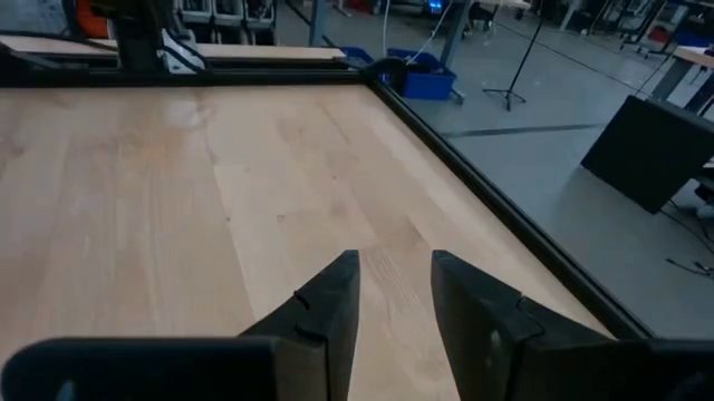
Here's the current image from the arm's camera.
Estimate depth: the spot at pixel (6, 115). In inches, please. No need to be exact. 16 in
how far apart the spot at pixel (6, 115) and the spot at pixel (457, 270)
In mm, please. 545 mm
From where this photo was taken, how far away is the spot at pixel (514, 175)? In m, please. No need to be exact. 2.14 m
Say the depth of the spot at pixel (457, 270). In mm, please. 89 mm
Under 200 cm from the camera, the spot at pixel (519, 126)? Nope
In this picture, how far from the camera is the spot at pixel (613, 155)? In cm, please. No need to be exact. 225 cm
